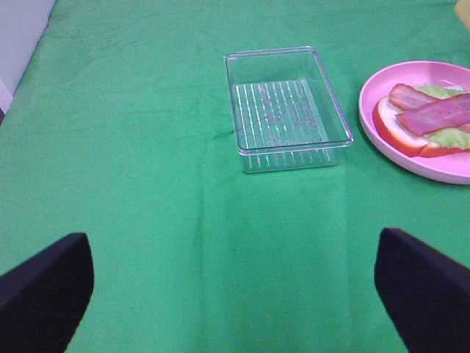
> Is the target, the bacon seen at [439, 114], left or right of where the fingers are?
right
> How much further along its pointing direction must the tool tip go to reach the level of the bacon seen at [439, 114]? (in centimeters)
34.6 cm
